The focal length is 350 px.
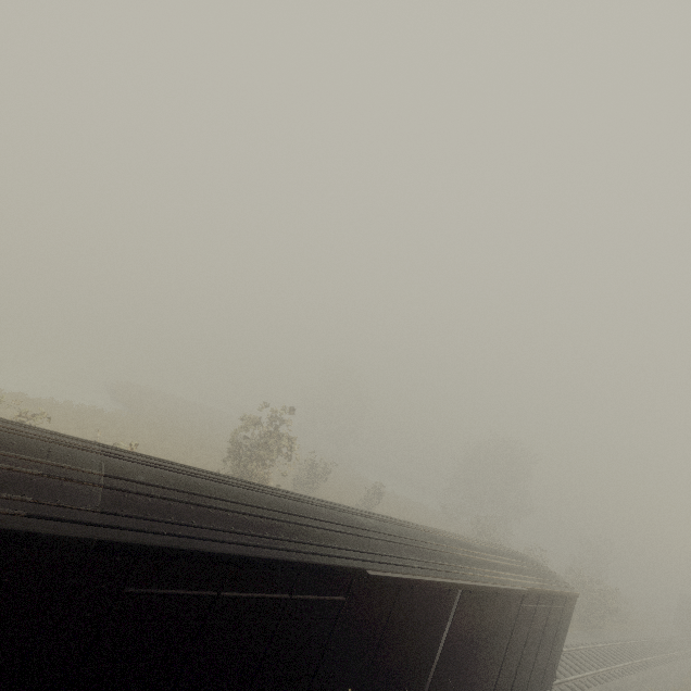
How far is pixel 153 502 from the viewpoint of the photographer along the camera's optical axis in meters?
5.19

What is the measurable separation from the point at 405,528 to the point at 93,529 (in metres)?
8.54

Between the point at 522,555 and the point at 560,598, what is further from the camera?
the point at 522,555

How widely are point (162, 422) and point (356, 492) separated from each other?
23279 mm

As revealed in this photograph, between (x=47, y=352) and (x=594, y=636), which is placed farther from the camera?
(x=47, y=352)

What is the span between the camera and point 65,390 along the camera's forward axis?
30.9 meters

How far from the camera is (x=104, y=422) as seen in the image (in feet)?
81.7

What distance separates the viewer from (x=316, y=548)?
255 inches

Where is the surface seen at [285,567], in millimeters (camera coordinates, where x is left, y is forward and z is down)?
(979, 5653, 3633)

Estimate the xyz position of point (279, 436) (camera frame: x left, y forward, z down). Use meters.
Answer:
(3.68, 19.49, 5.14)

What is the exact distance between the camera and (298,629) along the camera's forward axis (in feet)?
19.7

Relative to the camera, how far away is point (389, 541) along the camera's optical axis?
8.53 metres

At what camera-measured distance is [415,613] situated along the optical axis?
7.87 metres

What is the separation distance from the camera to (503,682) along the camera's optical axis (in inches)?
432

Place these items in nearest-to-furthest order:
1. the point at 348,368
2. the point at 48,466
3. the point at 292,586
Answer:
the point at 48,466, the point at 292,586, the point at 348,368

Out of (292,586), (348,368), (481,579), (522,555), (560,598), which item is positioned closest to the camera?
(292,586)

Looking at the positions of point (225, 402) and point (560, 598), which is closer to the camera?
point (560, 598)

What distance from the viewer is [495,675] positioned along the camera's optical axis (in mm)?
10604
